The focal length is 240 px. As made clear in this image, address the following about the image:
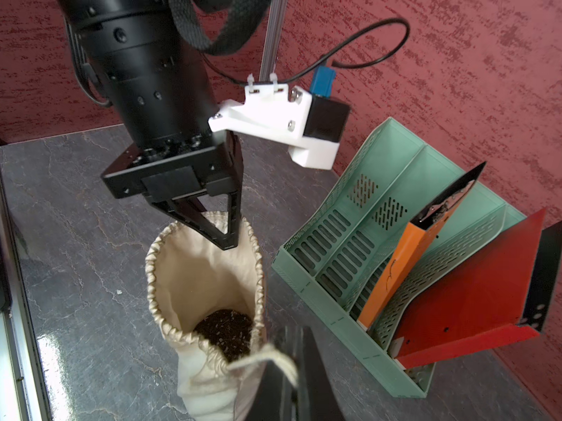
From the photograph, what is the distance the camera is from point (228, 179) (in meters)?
0.137

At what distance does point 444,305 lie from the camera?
35.5 cm

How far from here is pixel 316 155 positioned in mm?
169

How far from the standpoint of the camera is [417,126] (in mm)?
514

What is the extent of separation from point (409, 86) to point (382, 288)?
0.416 metres

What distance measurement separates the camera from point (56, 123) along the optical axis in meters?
0.605

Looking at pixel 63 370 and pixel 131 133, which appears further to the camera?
pixel 63 370

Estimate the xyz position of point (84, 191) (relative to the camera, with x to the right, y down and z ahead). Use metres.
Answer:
(-0.413, -0.038, 0.516)

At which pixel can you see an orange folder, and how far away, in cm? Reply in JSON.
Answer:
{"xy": [403, 262], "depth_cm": 28.3}

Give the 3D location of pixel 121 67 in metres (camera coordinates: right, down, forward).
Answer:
(-0.079, -0.066, 0.119)

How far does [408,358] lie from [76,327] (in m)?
0.525

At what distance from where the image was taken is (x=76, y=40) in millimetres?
129

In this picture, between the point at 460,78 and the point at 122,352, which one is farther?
the point at 460,78

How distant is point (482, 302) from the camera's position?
28.3cm

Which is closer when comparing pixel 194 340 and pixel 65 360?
pixel 194 340

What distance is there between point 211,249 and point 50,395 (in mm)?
346

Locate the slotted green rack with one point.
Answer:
(389, 174)

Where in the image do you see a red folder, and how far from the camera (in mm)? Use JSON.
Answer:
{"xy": [470, 292], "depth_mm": 324}

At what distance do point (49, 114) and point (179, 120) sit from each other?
2.254 feet

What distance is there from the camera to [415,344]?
1.164ft
